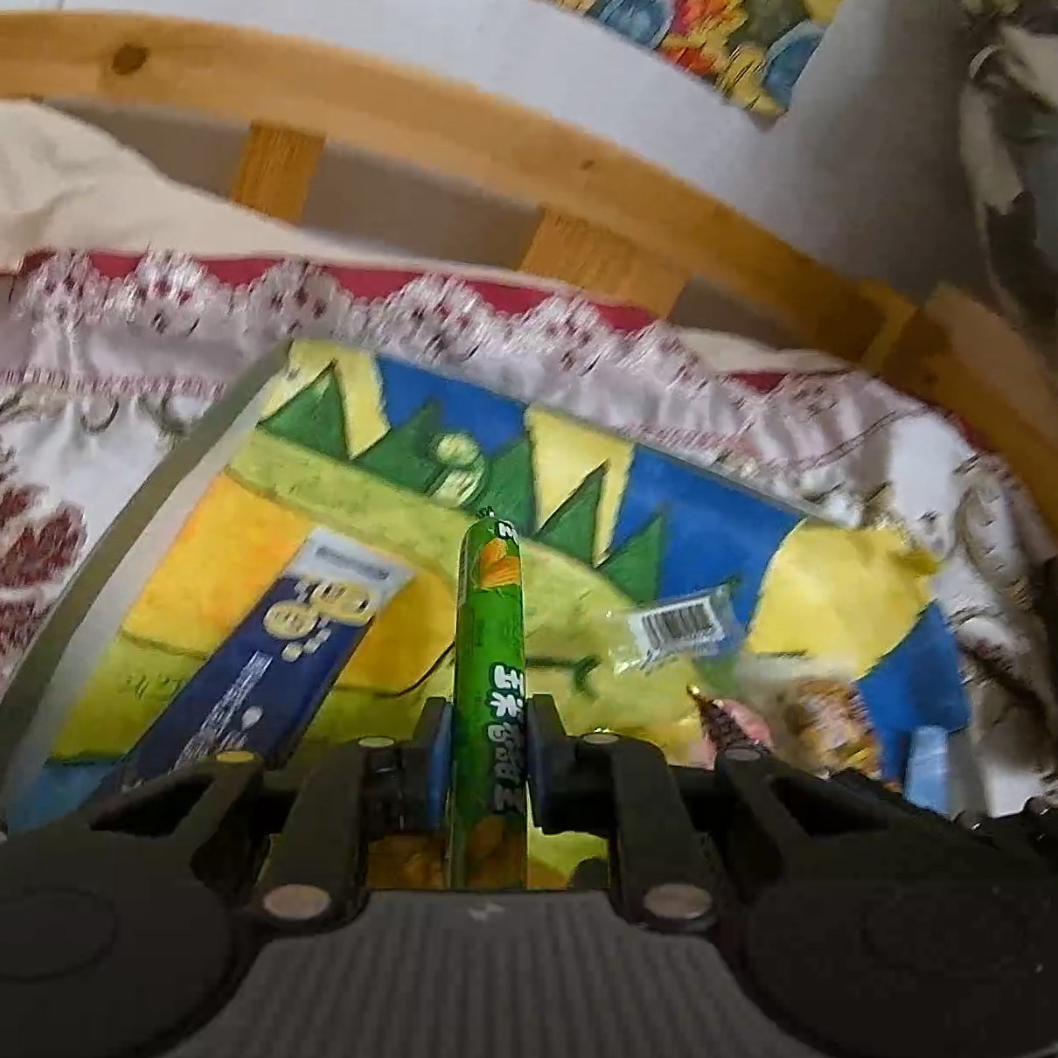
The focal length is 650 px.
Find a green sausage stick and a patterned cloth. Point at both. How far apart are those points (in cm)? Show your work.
Green sausage stick: pixel (490, 665), depth ~ 14.7 cm
Patterned cloth: pixel (723, 38), depth ~ 34.1 cm
Offset across the image ~ 44.4 cm
Depth offset = 34.1 - 14.7 = 19.4 cm
Total distance = sqrt(offset across the image**2 + depth offset**2) = sqrt(44.4**2 + 19.4**2) = 48.5 cm
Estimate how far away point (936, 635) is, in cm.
26.8
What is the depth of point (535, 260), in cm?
38.3
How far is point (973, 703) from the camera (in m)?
0.27
